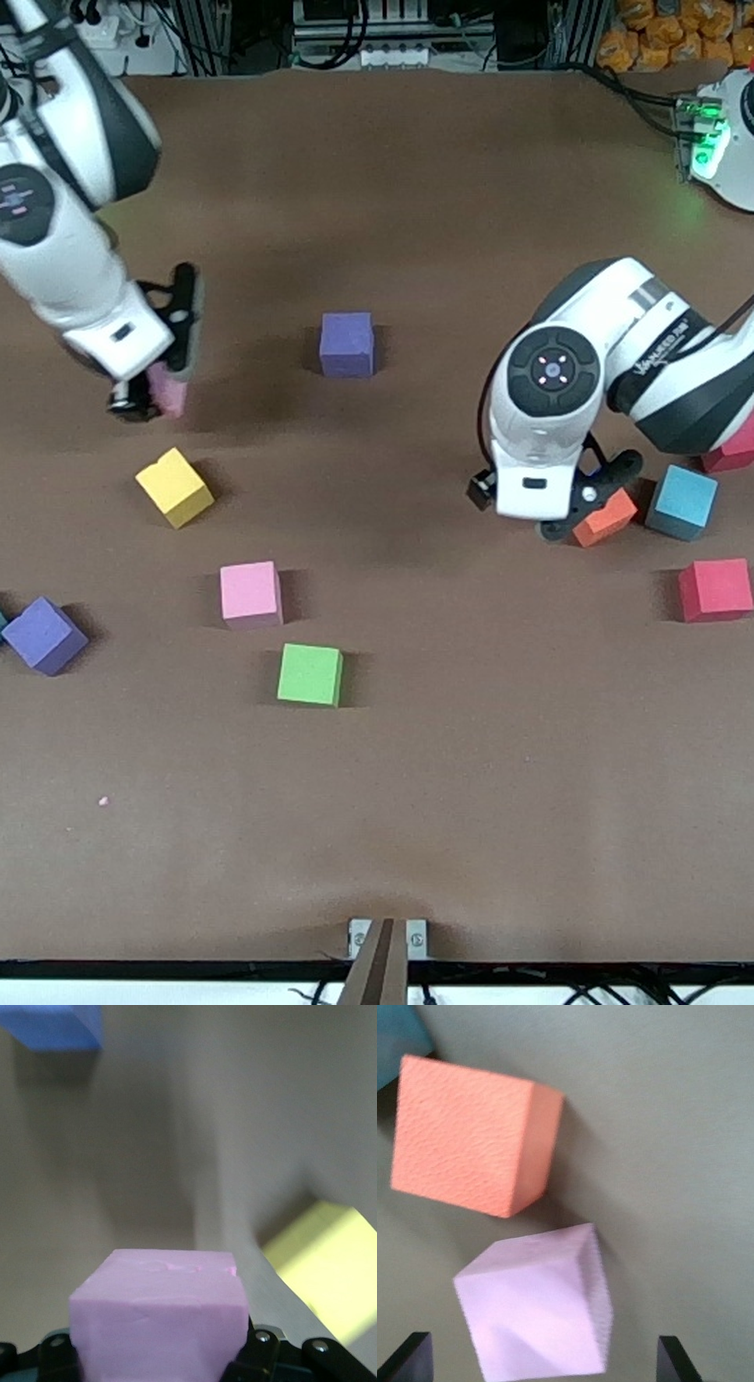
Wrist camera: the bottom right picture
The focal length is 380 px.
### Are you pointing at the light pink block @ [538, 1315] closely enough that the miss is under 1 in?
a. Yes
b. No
a.

